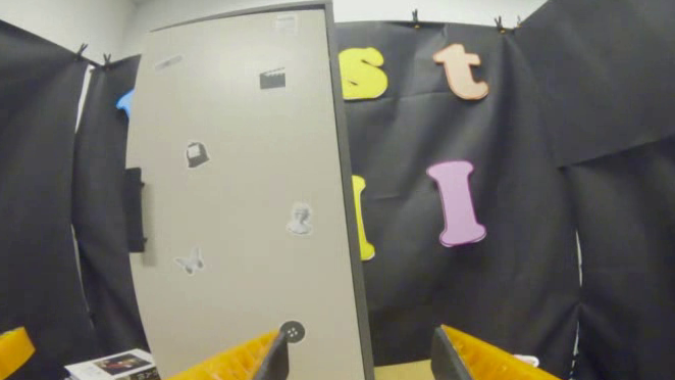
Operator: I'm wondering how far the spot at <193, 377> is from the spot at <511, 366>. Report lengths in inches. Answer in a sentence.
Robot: The spot at <511, 366> and the spot at <193, 377> are 4.5 inches apart.
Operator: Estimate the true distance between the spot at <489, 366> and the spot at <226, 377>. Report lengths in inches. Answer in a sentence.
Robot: Measured point to point, the spot at <489, 366> and the spot at <226, 377> are 3.8 inches apart.
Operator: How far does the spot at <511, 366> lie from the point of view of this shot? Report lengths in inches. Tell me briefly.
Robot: The camera depth at the spot at <511, 366> is 3.5 inches.
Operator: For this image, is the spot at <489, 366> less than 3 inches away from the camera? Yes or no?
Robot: no
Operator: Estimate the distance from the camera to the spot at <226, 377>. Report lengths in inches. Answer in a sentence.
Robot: From where the picture was taken, the spot at <226, 377> is about 3.7 inches away.
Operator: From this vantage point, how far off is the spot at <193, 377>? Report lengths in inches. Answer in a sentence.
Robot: Seen from the camera, the spot at <193, 377> lies at a depth of 3.5 inches.
